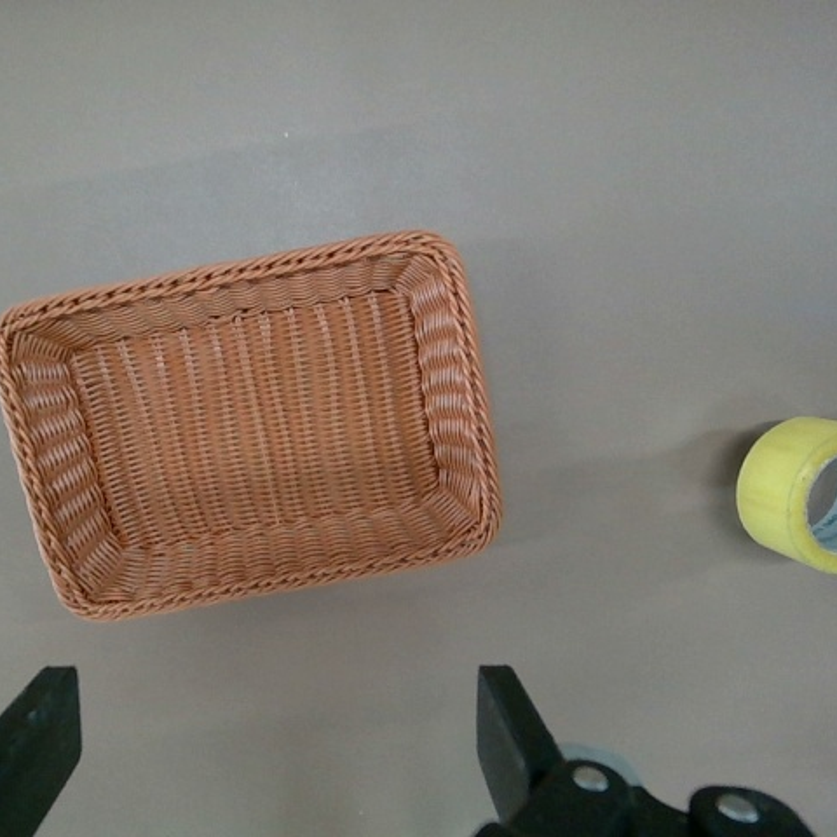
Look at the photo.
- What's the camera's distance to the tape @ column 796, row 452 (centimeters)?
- About 50.1cm.
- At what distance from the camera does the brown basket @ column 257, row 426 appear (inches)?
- Roughly 21.3in.
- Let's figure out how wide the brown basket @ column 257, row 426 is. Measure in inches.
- Close to 9.4in.
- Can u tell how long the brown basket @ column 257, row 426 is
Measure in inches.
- 13.3in or so.
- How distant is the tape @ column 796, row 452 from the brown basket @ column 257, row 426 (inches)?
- Somewhere around 16.1in.
